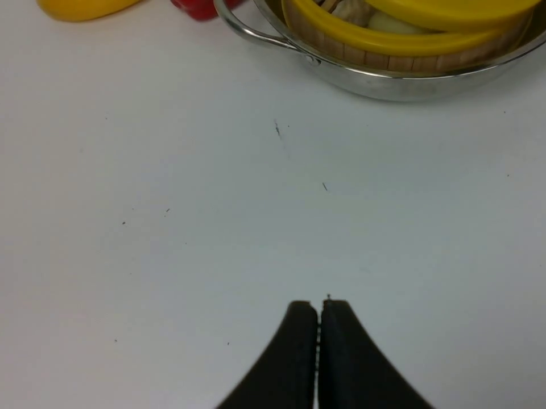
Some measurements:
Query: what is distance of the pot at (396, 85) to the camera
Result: That's 0.37 m.
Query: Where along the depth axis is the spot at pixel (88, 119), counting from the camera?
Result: 0.45 m or so.
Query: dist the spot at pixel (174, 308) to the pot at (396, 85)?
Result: About 0.22 m.
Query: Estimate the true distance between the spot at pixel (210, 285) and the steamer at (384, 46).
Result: About 0.21 m.
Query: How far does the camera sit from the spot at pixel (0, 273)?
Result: Approximately 0.39 m.
